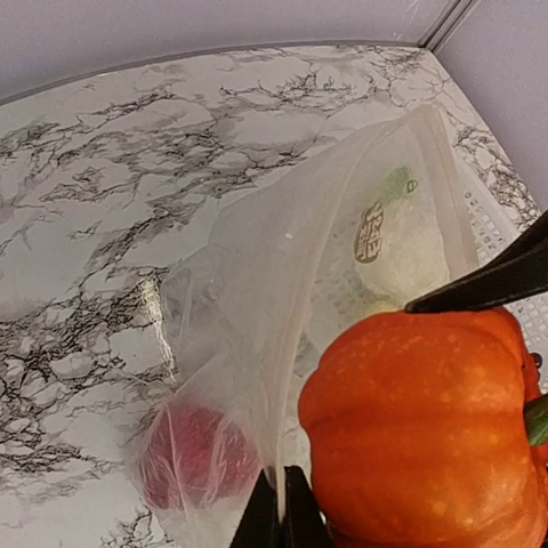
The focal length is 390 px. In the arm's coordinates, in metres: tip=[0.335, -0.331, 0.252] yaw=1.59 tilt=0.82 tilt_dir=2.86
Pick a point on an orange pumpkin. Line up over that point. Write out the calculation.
Orange pumpkin: pixel (412, 402)
Going straight down, the gripper lands at: (282, 482)
Error right in the image ≈ 0.015 m
Error up in the image ≈ 0.020 m
Image right, in the arm's axes = (cos(yaw), sin(yaw)) = (cos(1.59), sin(1.59)) = (-0.019, 1.000)
Image up, in the arm's axes = (-sin(yaw), cos(yaw)) = (-1.000, -0.019)
Move = error right × image right + error up × image up = 0.015 × (-0.019, 1.000) + 0.020 × (-1.000, -0.019) = (-0.020, 0.015) m
Goal = tip + move = (0.335, -0.331) + (-0.020, 0.015) = (0.315, -0.316) m
Distance to move = √((-0.020)² + 0.015²) = 0.025 m
Lined up to begin with (within 0.02 m)? 0.025 ≥ 0.02, so no
